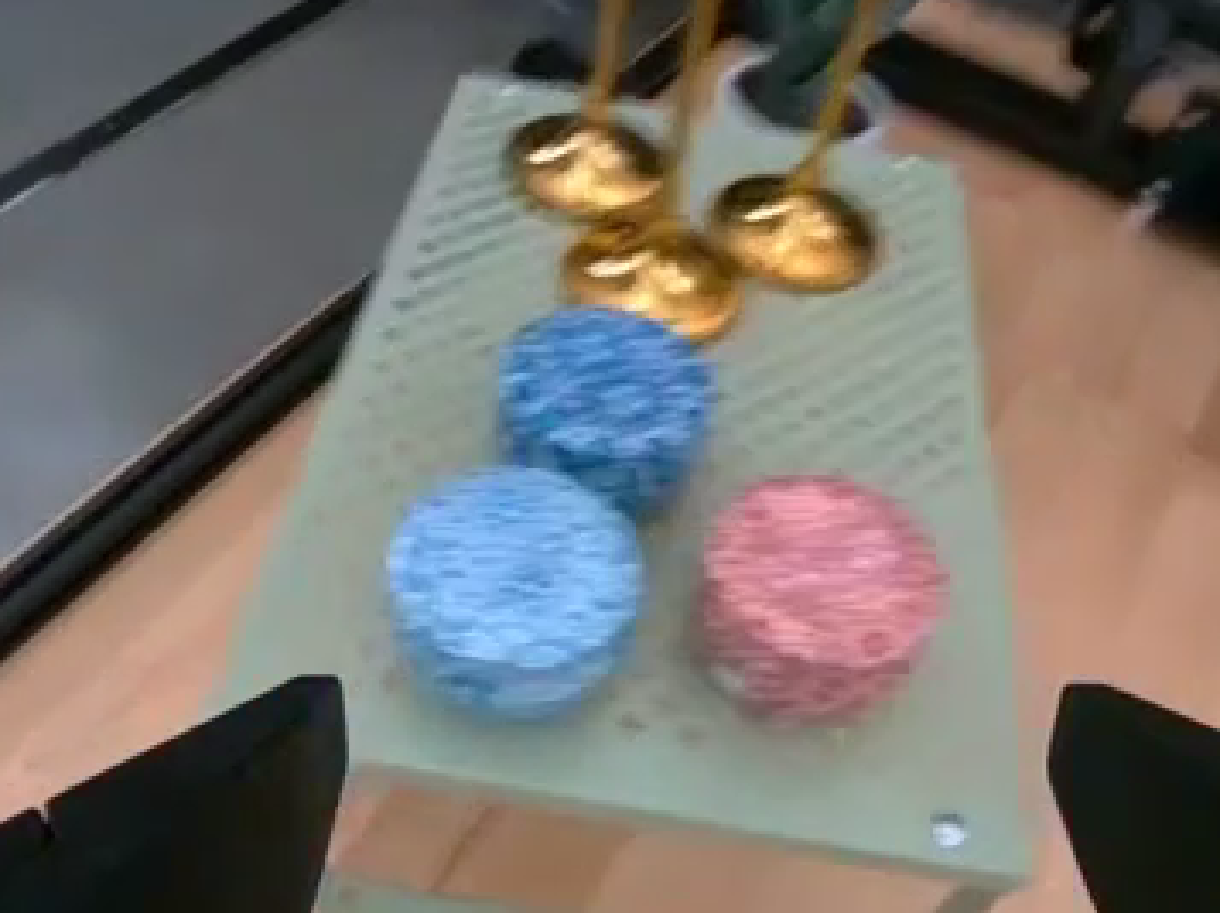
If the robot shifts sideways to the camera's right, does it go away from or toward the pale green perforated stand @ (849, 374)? toward
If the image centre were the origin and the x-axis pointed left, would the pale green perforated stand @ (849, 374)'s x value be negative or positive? negative
